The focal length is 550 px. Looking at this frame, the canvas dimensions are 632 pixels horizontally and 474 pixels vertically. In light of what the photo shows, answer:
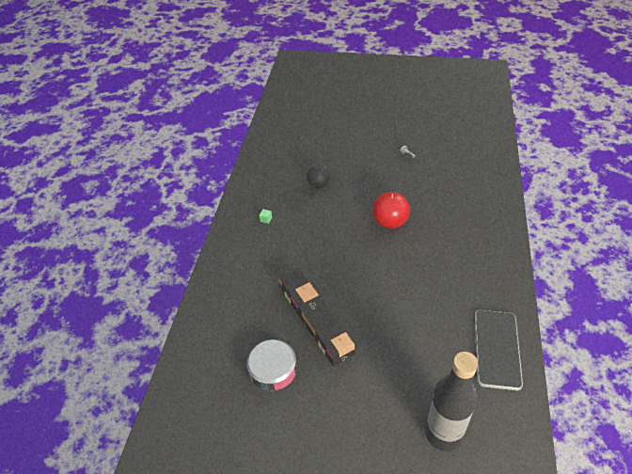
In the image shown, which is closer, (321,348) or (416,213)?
(321,348)

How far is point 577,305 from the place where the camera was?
1.838 meters

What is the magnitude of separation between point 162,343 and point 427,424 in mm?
1172

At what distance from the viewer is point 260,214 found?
1206mm

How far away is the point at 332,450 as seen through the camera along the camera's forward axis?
2.883 ft

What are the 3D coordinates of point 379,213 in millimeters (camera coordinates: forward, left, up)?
(1150, -132, 48)

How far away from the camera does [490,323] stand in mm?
1010

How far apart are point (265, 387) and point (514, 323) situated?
1.527 feet

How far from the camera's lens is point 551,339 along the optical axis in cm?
175.8

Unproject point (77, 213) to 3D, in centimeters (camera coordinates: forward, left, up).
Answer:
(224.4, 96.2, 9.7)

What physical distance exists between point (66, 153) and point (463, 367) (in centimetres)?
228.4

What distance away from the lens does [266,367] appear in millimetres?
944

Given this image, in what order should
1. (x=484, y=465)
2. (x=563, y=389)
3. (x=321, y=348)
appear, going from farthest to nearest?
(x=563, y=389), (x=321, y=348), (x=484, y=465)

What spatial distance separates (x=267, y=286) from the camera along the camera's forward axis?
1.101 metres

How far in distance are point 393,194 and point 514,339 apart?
376 millimetres

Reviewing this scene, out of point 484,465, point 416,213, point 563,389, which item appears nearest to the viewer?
point 484,465

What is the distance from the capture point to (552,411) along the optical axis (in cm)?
160.1

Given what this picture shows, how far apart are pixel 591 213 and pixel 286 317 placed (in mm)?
1552

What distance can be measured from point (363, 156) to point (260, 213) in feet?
1.021

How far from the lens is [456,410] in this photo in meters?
0.763

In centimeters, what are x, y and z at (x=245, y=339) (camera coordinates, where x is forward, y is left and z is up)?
(102.3, 13.0, -18.8)

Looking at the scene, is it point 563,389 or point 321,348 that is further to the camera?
point 563,389
